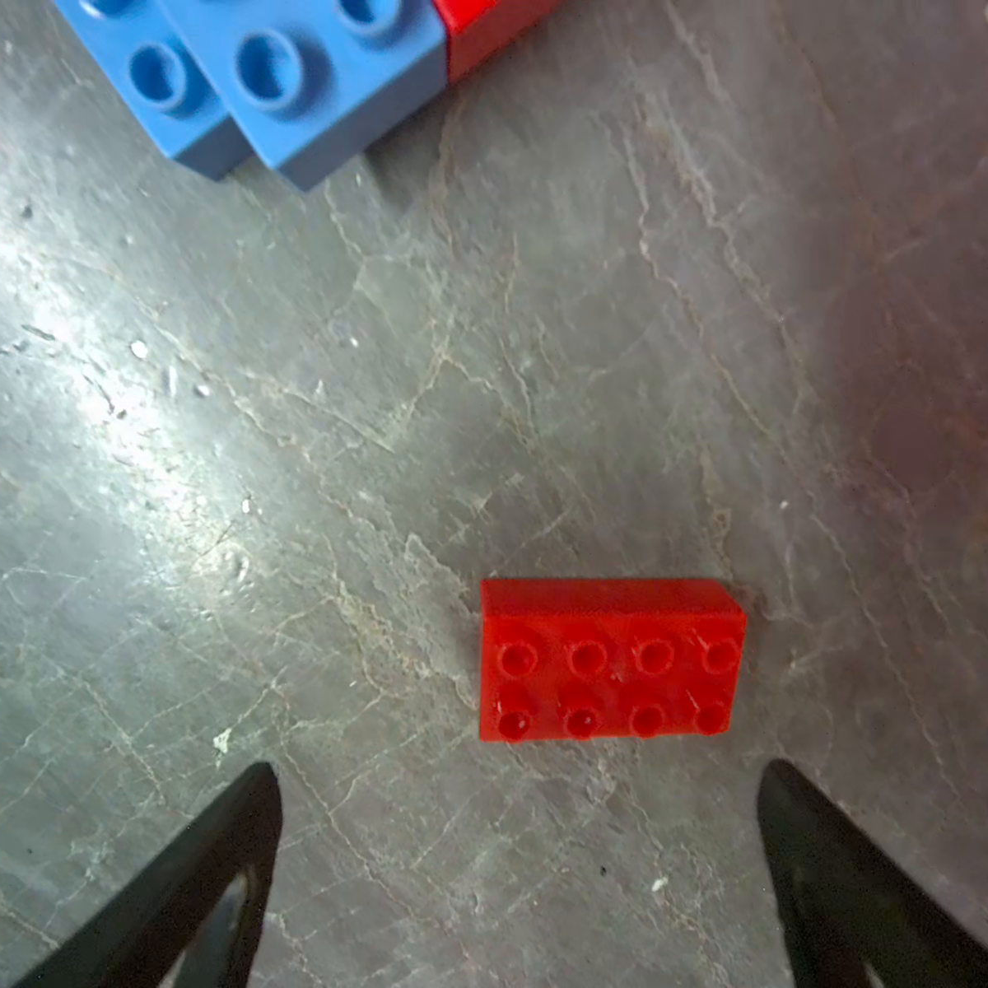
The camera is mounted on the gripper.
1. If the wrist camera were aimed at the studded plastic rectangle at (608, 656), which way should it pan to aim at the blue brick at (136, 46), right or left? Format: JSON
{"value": "left"}
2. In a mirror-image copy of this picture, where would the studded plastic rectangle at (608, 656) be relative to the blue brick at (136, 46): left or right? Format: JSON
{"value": "left"}
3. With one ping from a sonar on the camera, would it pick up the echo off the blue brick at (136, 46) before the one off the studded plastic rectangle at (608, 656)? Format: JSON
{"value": "yes"}
